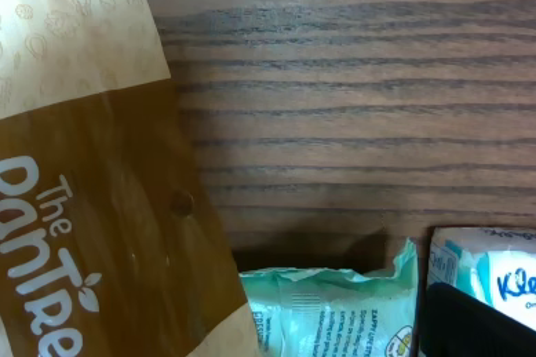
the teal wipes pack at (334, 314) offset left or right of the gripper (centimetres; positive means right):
3.7
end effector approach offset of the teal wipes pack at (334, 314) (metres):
0.025
